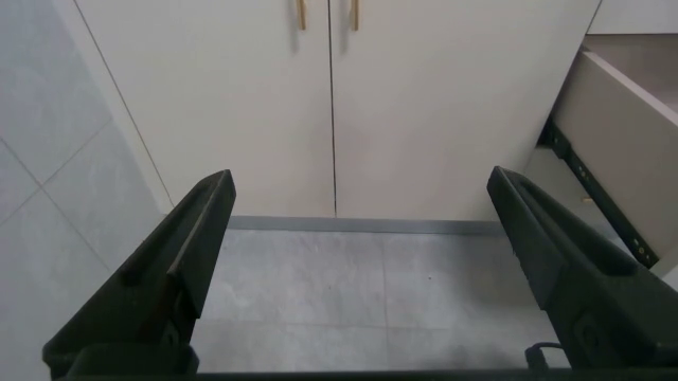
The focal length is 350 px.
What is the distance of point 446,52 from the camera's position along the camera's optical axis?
562mm

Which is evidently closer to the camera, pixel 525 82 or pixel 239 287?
pixel 525 82

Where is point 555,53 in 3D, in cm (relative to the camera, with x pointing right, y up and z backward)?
(36.3, 23.6, -55.6)

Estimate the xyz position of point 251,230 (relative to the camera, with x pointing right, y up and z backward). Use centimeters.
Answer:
(-24.8, -10.1, -99.7)

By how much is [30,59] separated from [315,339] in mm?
715

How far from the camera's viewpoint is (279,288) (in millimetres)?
863

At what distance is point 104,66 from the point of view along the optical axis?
1.964ft

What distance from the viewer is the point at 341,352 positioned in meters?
0.739

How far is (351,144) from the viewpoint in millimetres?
706

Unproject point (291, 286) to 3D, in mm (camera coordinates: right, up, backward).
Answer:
(-114, -230, -865)

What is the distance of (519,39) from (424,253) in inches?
22.14

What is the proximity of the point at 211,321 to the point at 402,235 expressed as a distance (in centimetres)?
54.1

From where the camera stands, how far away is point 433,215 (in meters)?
0.858

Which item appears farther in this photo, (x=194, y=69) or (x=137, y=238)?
(x=137, y=238)

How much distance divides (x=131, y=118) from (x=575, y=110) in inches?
32.93

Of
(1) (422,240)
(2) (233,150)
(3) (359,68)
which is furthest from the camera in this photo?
(1) (422,240)

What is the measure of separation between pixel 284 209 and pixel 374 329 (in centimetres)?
35.9

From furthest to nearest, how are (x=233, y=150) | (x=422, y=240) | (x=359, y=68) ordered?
1. (x=422, y=240)
2. (x=233, y=150)
3. (x=359, y=68)

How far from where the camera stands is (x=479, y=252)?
0.920m

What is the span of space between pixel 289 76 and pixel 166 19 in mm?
211

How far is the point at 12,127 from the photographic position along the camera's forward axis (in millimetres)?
476

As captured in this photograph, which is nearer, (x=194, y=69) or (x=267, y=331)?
(x=194, y=69)

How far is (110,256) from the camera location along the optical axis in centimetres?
68.5
